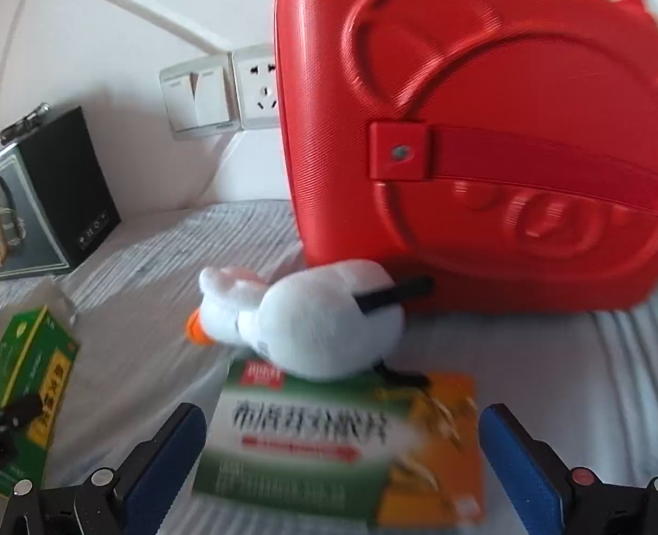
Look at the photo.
Pixel (143,507) is how far from the camera, in centimeters? A rough figure will do. Say it as you would aloud. six centimetres
please estimate depth for pixel (355,241)
Report lengths in centimeters. A rough figure will do. Say it as you would aloud. seventeen centimetres
Could you estimate how far pixel (489,160) is from the camera, in centimeters? A rough figure will do. Say it as you would aloud. thirteen centimetres
How far is pixel (489,160) from pixel (143,507), in centimeters? A rough figure will do. Say it as you would aloud. eighteen centimetres
10 centimetres: is pixel (208,363) farther than that from the camera? yes
